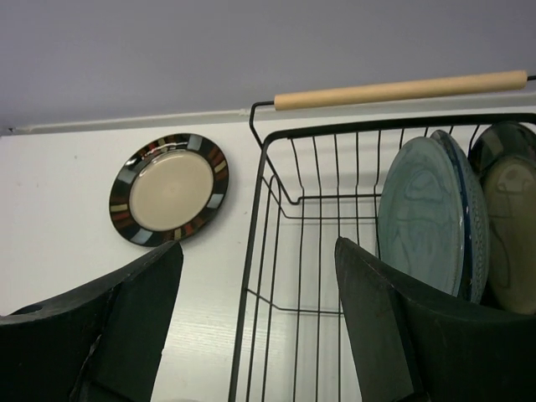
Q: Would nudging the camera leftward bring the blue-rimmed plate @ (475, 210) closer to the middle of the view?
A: no
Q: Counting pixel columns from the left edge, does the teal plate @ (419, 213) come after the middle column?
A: yes
